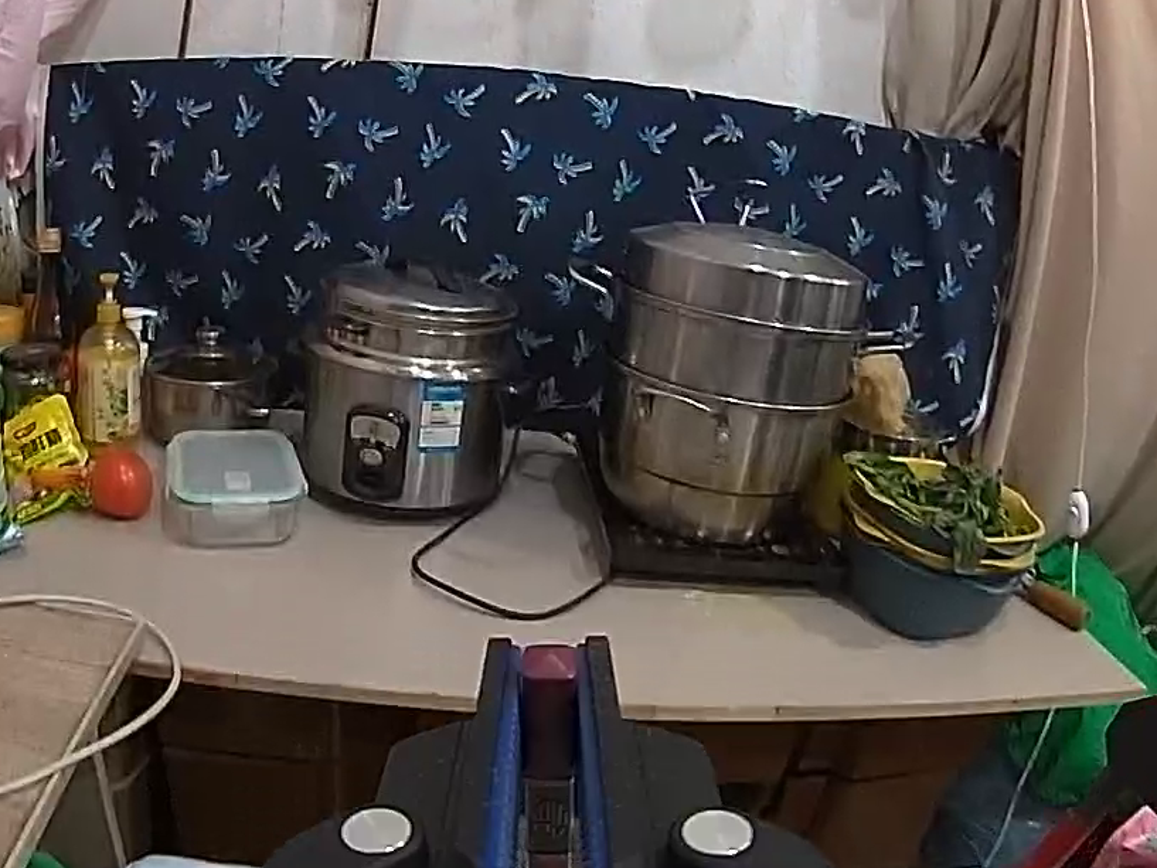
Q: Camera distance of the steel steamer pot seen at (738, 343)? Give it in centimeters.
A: 86.7
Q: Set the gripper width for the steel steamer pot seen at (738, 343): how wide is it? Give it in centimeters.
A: 28.1
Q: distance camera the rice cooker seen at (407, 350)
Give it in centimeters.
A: 93.2
